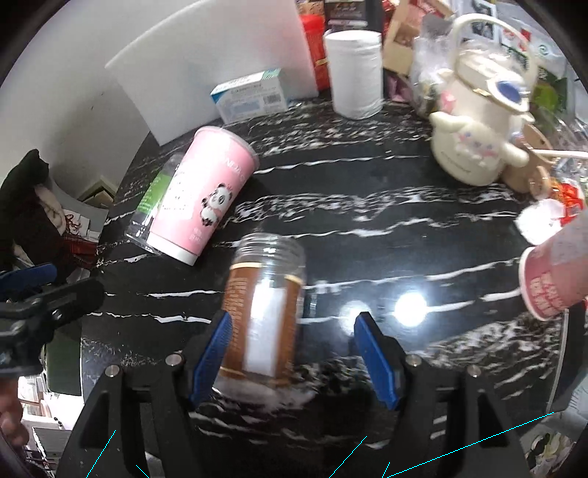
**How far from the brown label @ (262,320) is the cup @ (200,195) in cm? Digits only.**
13.5

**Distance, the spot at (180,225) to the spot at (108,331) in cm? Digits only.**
22.5

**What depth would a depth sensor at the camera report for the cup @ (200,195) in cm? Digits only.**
20.1

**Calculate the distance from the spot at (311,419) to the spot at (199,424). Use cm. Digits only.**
11.6

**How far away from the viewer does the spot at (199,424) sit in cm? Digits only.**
16.7

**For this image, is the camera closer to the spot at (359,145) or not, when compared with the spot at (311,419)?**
no

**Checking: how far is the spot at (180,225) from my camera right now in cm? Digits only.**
19.3

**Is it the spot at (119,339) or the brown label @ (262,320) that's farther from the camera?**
spot at (119,339)

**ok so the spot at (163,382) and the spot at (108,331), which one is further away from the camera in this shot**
spot at (108,331)

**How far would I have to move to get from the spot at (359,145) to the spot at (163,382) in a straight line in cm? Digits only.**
30.6

